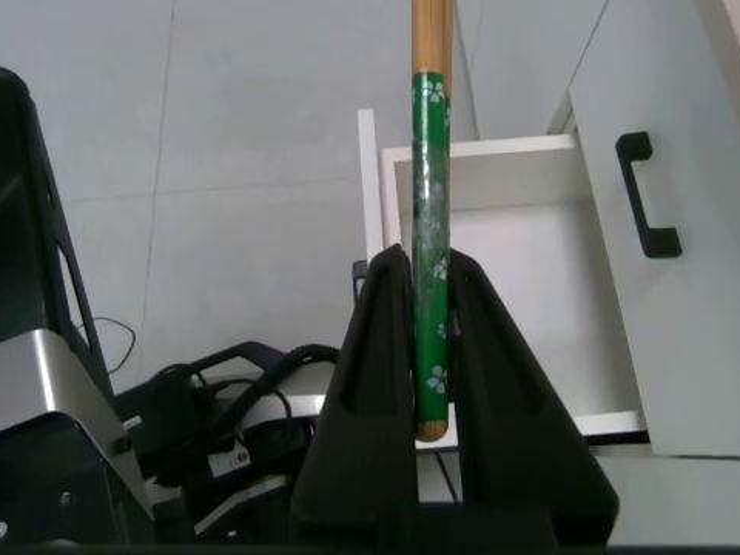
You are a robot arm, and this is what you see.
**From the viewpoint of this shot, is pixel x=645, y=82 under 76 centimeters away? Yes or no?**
yes

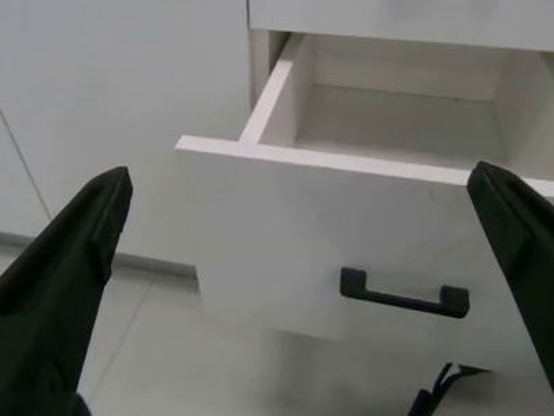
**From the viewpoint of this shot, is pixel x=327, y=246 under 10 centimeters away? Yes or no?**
no

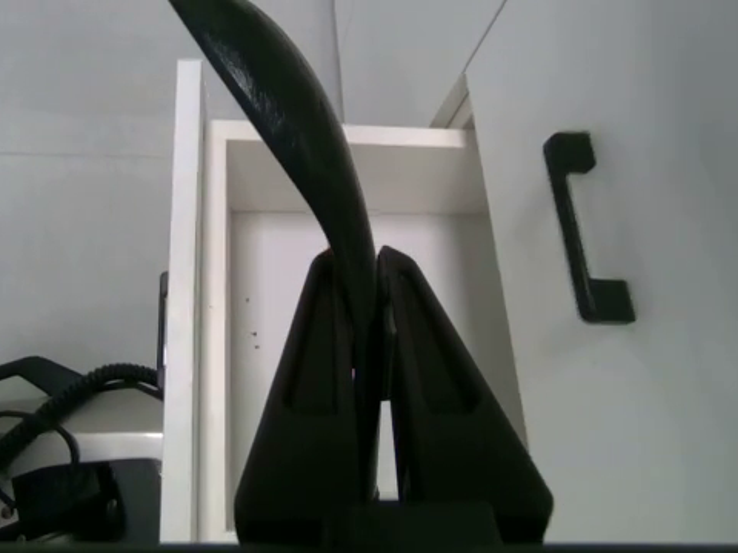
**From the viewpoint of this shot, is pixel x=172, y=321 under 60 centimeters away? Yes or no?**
yes

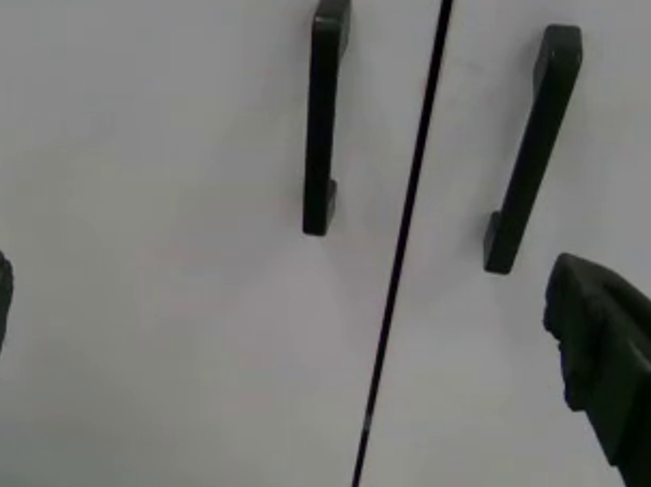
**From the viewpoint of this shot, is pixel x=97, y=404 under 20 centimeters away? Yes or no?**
no

